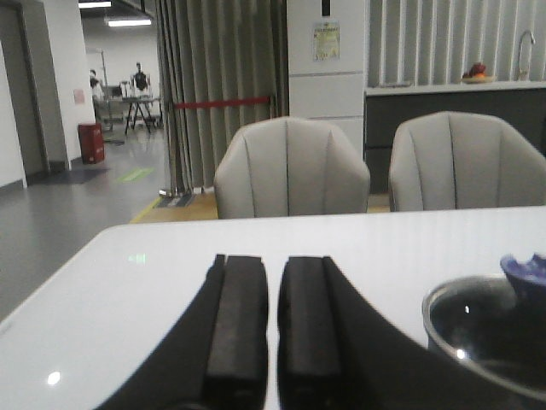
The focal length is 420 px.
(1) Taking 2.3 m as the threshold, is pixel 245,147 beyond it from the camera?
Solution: no
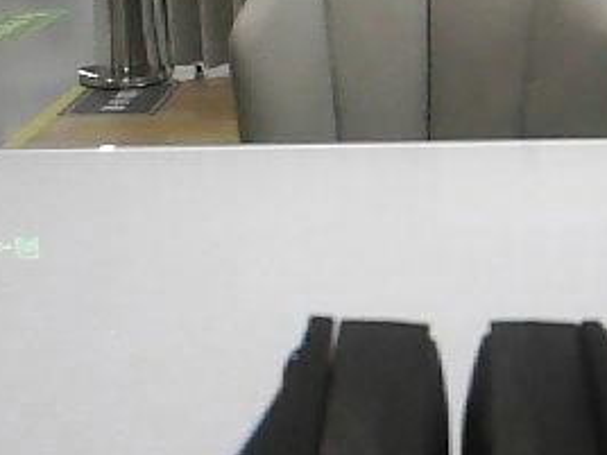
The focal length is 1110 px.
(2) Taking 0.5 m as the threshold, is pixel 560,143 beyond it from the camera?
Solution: yes
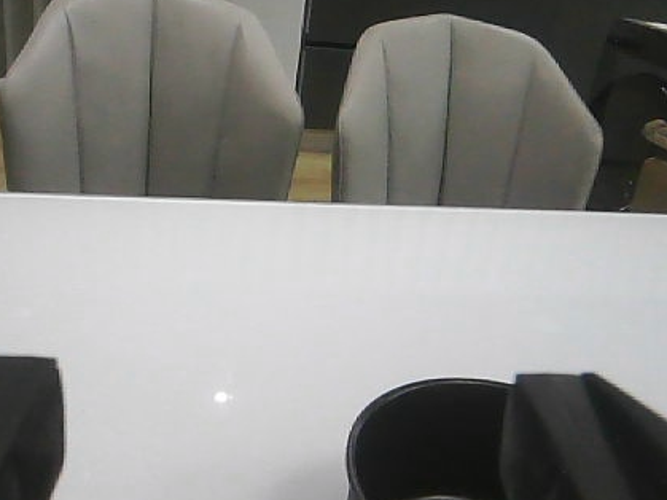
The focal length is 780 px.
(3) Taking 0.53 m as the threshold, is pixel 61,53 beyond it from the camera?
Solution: yes
